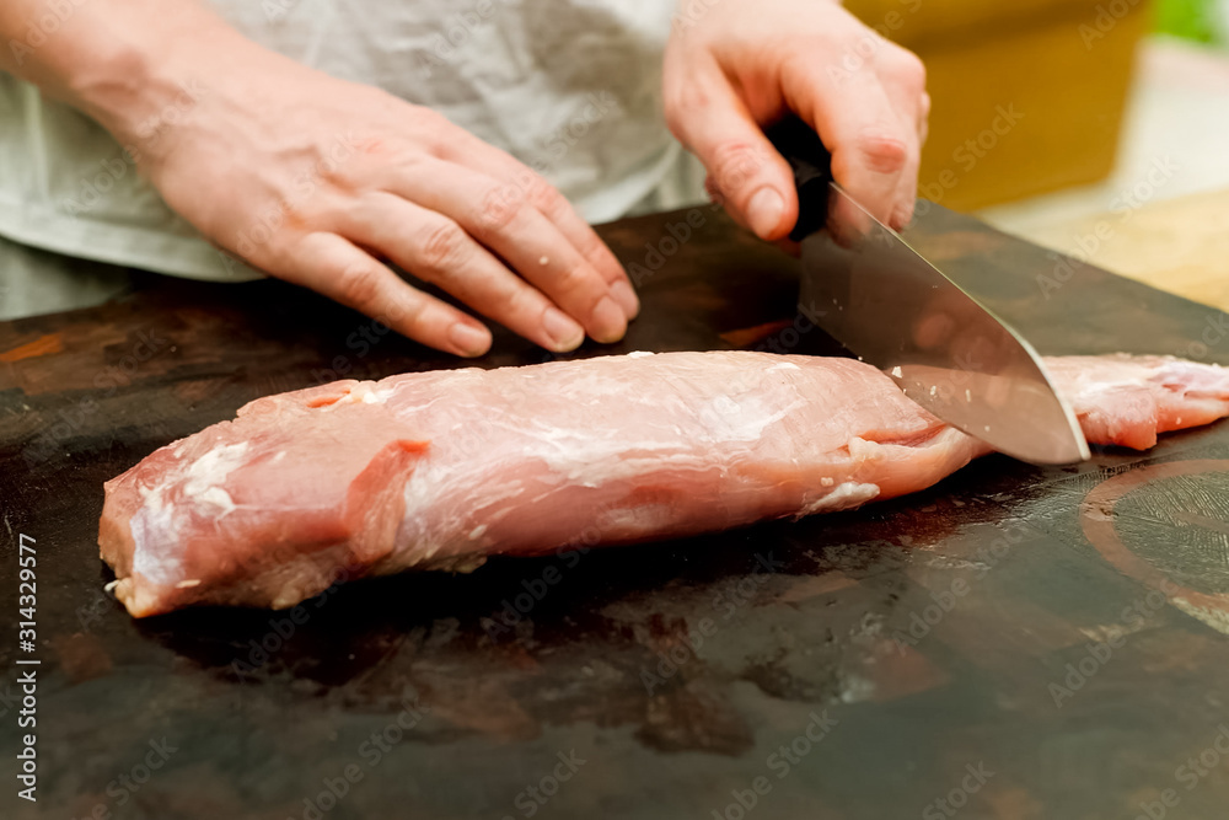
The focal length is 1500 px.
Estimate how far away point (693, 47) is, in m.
0.753
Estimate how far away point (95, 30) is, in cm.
68.1
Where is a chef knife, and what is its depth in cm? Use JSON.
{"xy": [919, 320], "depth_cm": 60.6}
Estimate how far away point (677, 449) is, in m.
0.559
